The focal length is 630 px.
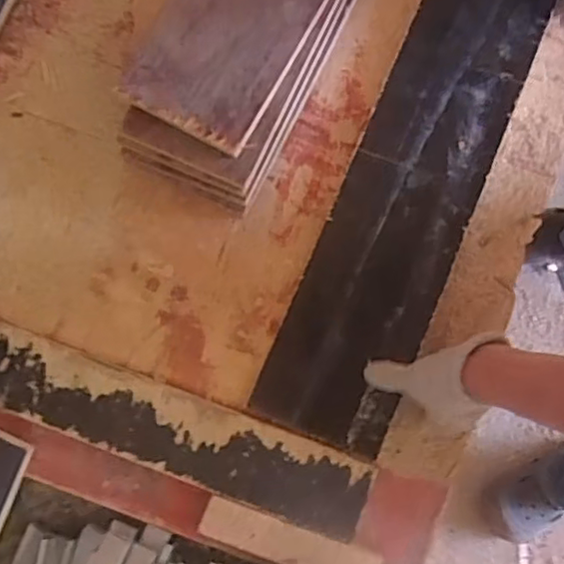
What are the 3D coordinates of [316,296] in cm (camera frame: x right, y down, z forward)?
(4.0, 1.7, 69.2)

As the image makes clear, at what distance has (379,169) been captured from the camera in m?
0.717

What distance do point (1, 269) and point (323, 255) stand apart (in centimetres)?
36.2

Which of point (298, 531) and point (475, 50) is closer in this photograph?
point (298, 531)

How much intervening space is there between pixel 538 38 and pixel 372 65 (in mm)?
198

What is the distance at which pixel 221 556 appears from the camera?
674 mm

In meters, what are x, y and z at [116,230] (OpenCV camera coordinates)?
(-0.188, -0.058, 0.743)

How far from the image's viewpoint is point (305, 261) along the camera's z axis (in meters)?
0.719

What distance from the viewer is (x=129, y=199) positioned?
29.56 inches

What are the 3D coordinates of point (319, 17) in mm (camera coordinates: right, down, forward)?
(44, -292, 710)

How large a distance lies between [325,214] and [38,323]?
13.46 inches

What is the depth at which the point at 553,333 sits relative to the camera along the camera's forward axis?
1330 millimetres

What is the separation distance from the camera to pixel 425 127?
0.727 m

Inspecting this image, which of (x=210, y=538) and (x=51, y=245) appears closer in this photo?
(x=210, y=538)

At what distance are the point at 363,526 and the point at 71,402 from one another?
33.9 cm

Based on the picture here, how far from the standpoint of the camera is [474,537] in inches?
49.40

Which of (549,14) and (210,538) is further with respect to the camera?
(549,14)

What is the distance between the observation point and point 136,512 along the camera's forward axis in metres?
0.681

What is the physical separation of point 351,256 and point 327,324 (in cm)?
8.4

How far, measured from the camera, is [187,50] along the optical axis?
703 millimetres

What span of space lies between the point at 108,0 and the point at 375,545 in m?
0.711
